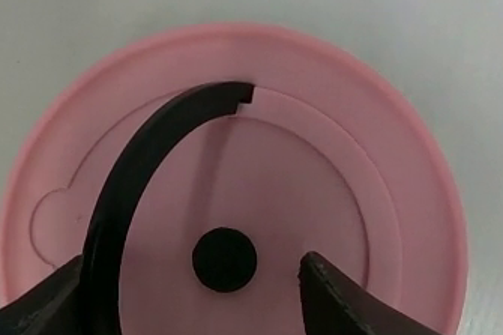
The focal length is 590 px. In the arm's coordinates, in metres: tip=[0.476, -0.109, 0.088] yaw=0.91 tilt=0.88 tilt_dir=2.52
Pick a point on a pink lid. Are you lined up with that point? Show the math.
Pink lid: pixel (328, 165)
Where the gripper would land if lowered vertically: (201, 261)
Gap right in the picture ≈ 0.035 m
Gap up in the picture ≈ 0.026 m
Picture right, in the arm's axes = (cos(yaw), sin(yaw)) = (cos(0.91), sin(0.91)) = (0.614, 0.790)
Picture up, in the arm's axes = (-sin(yaw), cos(yaw)) = (-0.790, 0.614)
Move = gap right × picture right + gap up × picture up = 0.035 × (0.614, 0.790) + 0.026 × (-0.790, 0.614) = (0.001, 0.044) m
Goal = tip + move = (0.476, -0.109) + (0.001, 0.044) = (0.477, -0.065) m
Distance to move = √(0.001² + 0.044²) = 0.044 m
Lined up (within 0.02 m)? 0.044 ≥ 0.02, so no
